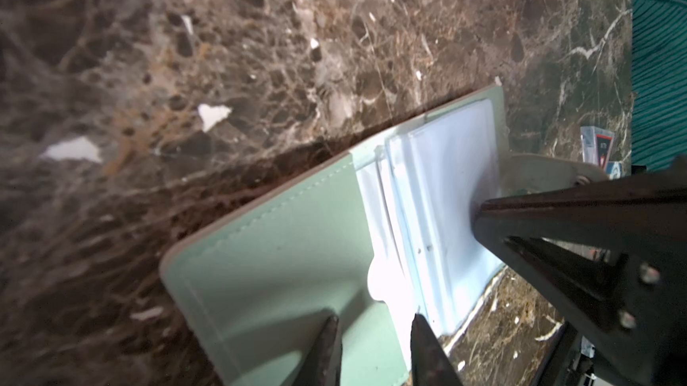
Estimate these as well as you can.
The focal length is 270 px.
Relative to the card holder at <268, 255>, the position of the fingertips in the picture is lower.
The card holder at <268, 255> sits 4cm from the gripper's fingertips.
